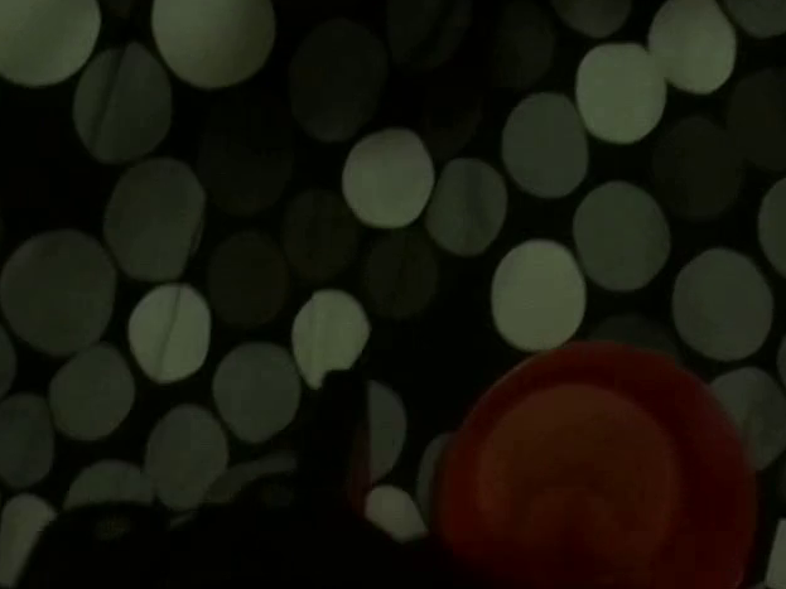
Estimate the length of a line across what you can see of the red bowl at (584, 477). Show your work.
Real size: about 12.7 cm
Edges: (435, 480), (755, 480)
Apparent size = 755 - 435 = 320 px
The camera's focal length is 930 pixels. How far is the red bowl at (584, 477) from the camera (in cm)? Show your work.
Distance = focal length * real size / apparent size = 930 * 12.7 / 320 = 36.9 cm
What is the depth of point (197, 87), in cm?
40.4
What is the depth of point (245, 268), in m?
0.400
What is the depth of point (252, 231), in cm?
40.0
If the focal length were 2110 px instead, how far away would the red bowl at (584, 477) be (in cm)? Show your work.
Distance = focal length * real size / apparent size = 2110 * 12.7 / 320 = 83.7 cm
